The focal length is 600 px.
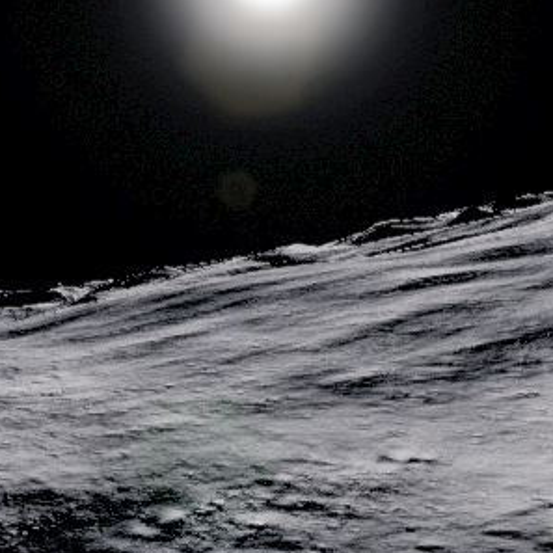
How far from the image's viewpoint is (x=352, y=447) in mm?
25718

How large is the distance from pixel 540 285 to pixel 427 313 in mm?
12800

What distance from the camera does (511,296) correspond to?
54.1 m

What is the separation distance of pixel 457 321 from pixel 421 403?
18569 millimetres

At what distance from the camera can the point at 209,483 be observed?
79.6ft

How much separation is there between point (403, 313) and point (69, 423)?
30.7 metres

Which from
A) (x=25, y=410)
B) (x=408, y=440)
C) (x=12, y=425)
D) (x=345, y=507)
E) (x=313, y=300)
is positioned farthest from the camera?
(x=313, y=300)

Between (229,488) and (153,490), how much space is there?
335 cm

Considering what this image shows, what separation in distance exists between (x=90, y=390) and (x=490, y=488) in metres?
33.2

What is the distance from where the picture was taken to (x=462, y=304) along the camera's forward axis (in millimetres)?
53907

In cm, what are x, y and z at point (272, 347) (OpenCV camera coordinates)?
(-54, 612, 5142)

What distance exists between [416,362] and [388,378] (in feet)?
12.3

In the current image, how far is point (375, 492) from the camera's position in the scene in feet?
69.5

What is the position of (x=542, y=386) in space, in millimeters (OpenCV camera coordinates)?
(12383, 5192, 29486)

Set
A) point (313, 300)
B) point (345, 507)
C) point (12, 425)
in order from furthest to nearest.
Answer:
1. point (313, 300)
2. point (12, 425)
3. point (345, 507)

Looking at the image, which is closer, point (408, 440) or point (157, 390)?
point (408, 440)

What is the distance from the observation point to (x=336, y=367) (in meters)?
40.0

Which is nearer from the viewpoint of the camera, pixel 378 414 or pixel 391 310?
pixel 378 414

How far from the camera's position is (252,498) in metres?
22.4

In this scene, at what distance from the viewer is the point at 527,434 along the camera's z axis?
2383 centimetres

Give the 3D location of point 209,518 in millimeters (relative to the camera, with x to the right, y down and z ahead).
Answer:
(-2454, 8545, 21232)

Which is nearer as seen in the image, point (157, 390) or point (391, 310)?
point (157, 390)

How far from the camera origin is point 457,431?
25.6 metres
